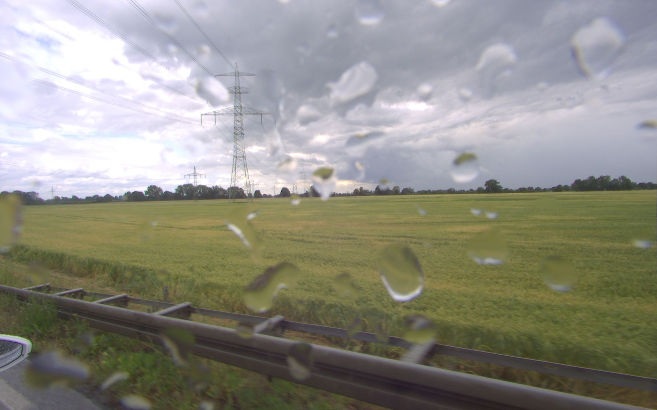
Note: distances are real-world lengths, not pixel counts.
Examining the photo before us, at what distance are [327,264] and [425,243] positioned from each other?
7.58m

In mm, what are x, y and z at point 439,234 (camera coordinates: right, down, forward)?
(6914, 1397, 20969)

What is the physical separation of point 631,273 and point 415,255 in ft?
22.2

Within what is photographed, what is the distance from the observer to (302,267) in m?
12.0

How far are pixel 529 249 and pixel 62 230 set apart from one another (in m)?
34.4

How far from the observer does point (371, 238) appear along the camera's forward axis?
20.2 metres

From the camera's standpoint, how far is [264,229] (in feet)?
90.2

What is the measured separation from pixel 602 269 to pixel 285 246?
502 inches

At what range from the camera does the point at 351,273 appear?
11.0 m

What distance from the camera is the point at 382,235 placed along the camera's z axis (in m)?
21.3

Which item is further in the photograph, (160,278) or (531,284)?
(160,278)

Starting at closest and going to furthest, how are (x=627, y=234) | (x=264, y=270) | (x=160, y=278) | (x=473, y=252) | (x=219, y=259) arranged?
(x=160, y=278)
(x=264, y=270)
(x=219, y=259)
(x=473, y=252)
(x=627, y=234)

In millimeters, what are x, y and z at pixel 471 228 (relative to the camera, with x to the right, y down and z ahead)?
(10645, 1199, 25139)

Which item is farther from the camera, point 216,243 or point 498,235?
point 498,235

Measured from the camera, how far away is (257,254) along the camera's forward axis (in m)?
14.7

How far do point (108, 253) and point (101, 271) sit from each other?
2527mm

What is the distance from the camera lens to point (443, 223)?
30.4 metres

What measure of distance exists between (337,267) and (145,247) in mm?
10864

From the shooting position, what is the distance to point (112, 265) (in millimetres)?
11420

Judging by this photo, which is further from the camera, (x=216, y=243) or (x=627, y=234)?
(x=627, y=234)

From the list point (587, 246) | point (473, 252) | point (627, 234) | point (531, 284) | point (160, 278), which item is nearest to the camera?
point (531, 284)

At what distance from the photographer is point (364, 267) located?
11.9 m

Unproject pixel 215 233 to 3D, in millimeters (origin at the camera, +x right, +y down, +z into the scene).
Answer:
(-8261, 1591, 24511)
